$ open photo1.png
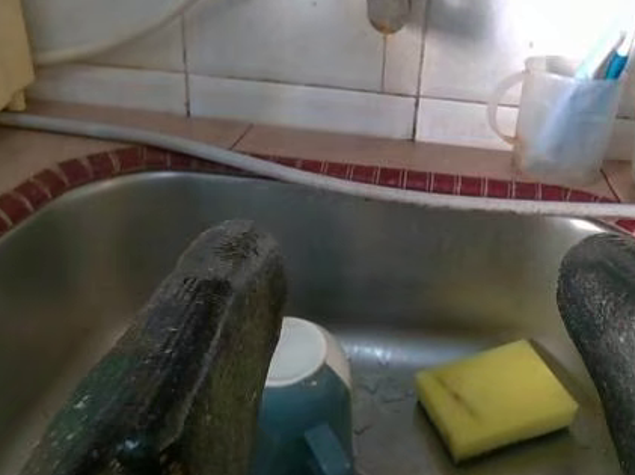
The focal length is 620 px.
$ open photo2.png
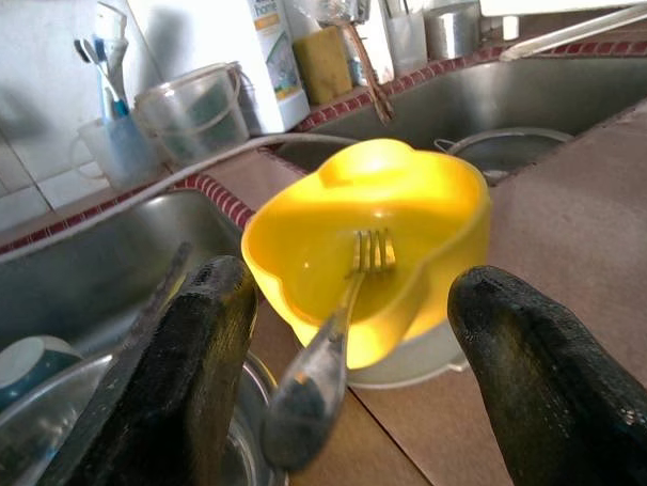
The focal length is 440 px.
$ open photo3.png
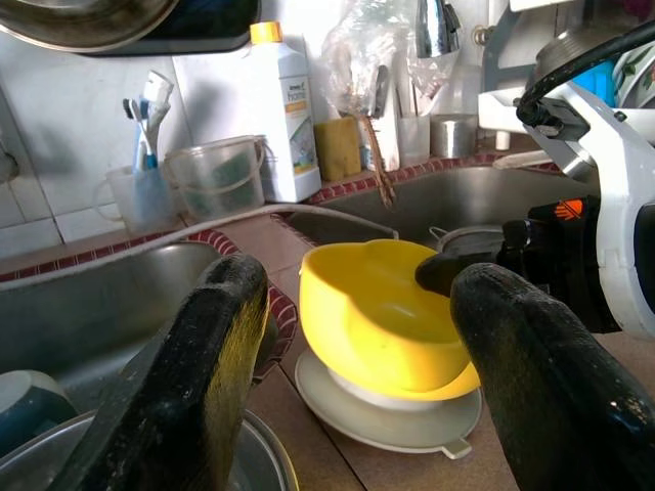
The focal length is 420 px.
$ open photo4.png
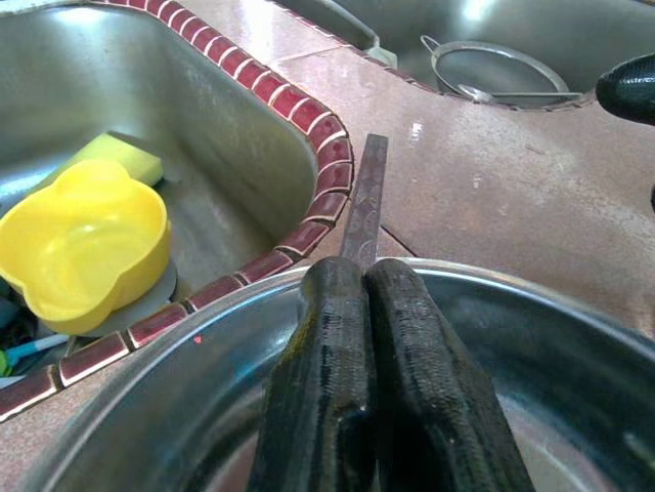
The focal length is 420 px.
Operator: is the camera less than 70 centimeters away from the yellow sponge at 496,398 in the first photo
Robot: yes
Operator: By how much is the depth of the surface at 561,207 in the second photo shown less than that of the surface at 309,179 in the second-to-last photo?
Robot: 32.8 centimeters
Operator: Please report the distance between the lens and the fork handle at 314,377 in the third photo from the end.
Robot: 10.2 centimeters
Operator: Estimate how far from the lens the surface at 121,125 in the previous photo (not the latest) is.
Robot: 53.5 centimeters
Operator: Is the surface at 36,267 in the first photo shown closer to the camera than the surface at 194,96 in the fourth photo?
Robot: no
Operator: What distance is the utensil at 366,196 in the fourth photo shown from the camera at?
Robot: 16.6 centimeters
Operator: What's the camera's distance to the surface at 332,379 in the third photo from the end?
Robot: 10.2 centimeters
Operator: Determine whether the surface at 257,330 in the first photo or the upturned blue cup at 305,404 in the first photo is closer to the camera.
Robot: the surface at 257,330 in the first photo
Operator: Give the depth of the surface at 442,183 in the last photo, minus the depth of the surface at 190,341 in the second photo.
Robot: 12.1 centimeters
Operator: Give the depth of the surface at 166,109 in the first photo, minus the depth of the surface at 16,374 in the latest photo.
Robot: 24.7 centimeters
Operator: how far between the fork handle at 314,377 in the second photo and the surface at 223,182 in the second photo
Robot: 38.7 centimeters
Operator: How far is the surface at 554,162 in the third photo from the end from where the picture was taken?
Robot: 30.7 centimeters
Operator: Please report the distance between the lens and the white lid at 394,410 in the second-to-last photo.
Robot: 20.7 centimeters
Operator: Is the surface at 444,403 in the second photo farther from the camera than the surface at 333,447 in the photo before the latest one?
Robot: no
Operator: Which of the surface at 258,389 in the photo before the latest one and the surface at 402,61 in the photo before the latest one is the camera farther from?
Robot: the surface at 402,61 in the photo before the latest one
